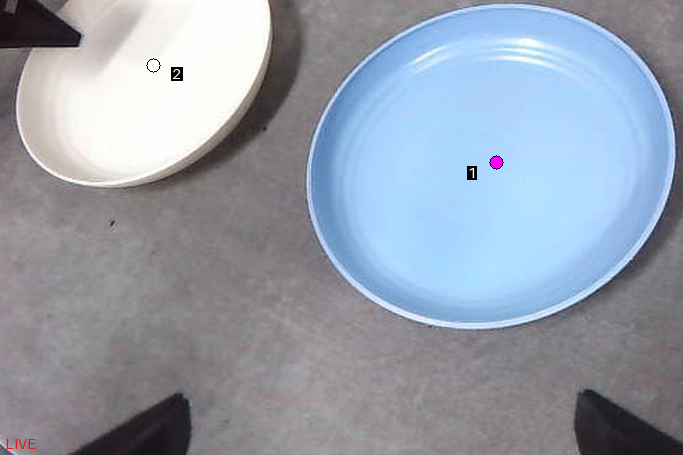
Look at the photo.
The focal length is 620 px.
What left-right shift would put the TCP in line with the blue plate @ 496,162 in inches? right: 2.6 in
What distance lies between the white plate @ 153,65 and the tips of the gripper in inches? approximately 16.3 in
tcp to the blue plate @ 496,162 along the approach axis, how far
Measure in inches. approximately 10.0 in
